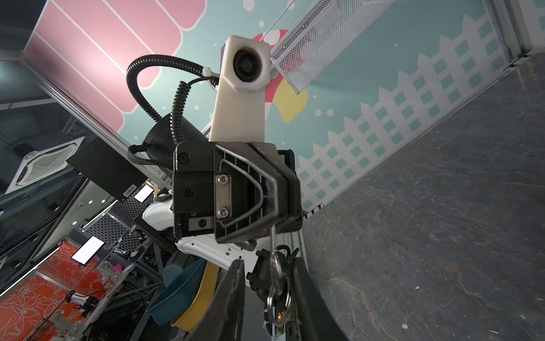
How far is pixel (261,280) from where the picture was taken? 15.1 inches
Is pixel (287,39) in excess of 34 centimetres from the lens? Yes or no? Yes
